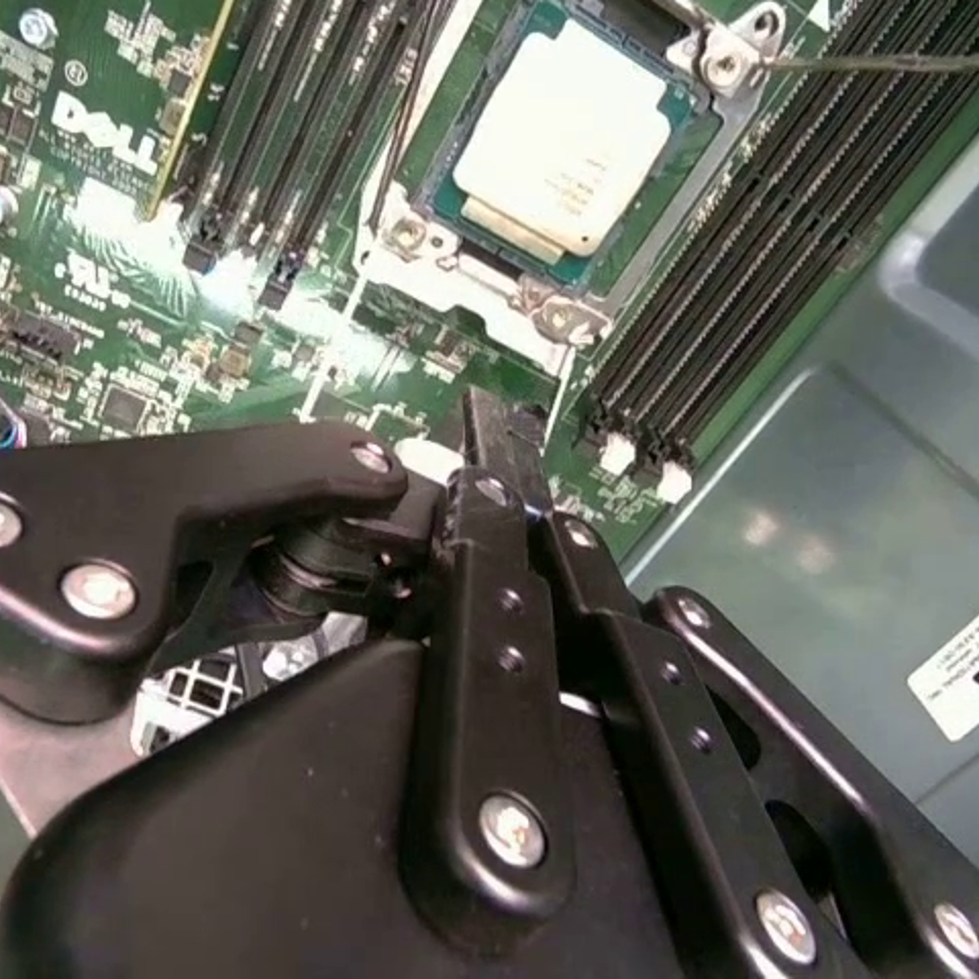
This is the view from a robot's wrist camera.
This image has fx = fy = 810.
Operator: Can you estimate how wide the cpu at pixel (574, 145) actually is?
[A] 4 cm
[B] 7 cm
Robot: A
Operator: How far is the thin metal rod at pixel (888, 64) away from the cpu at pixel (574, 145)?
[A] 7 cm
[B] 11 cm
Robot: A
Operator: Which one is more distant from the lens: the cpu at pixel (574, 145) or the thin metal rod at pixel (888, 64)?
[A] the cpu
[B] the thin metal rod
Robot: A
